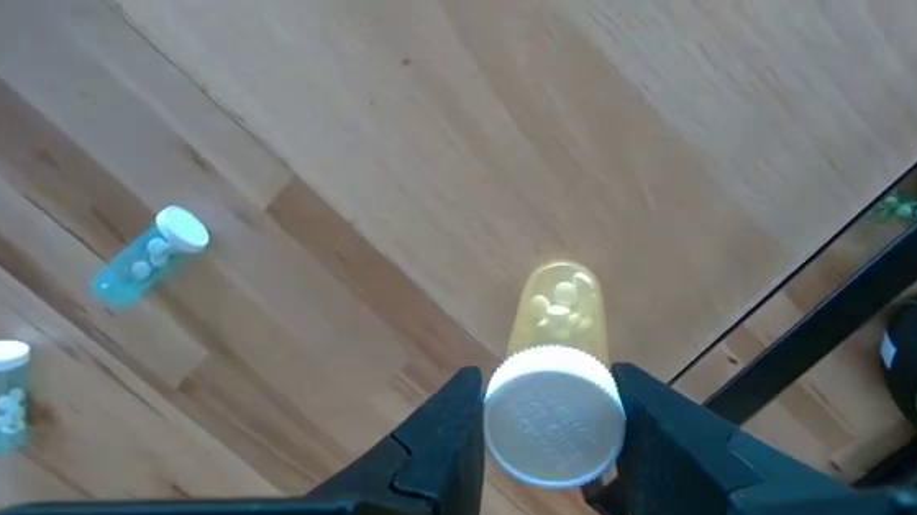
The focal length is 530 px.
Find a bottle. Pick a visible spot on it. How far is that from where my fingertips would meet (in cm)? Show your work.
Where the fingertips would meet: pixel (552, 385), depth ≈ 10.9 cm
Bottle: pixel (174, 238), depth ≈ 27.4 cm
Forward = object depth - fingertip depth = 27.4 - 10.9 = 16.5 cm
Right of the fingertips ≈ -18.0 cm
Down from the fingertips ≈ -4.8 cm
Distance = sqrt(forward^2 + right^2 + down^2) = sqrt(16.5^2 + (-18.0)^2 + (-4.8)^2) = 24.9 cm
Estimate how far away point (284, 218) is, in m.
0.295
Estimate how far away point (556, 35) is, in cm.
13.8
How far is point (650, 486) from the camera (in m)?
0.081
